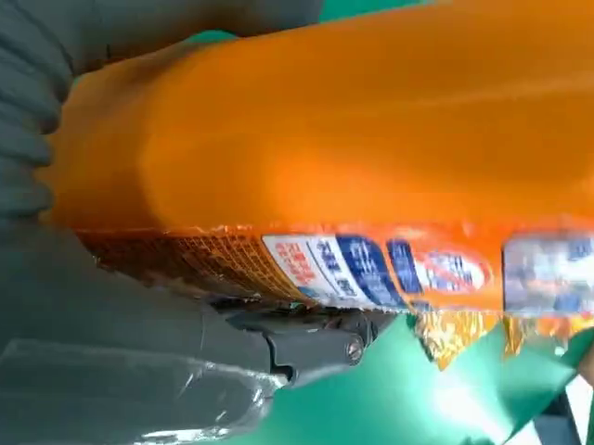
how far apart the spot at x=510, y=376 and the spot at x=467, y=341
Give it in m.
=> about 0.167 m
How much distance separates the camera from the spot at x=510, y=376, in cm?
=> about 52.6 cm
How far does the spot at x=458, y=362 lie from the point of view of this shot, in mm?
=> about 447 mm
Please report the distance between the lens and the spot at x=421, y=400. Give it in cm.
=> about 44.6 cm
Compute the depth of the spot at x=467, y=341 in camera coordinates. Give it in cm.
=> about 42.7 cm
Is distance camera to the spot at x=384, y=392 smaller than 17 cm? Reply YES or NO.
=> NO
